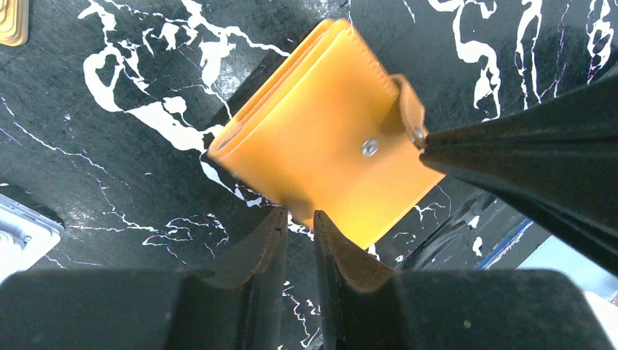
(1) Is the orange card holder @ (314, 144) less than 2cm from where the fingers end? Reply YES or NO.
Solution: NO
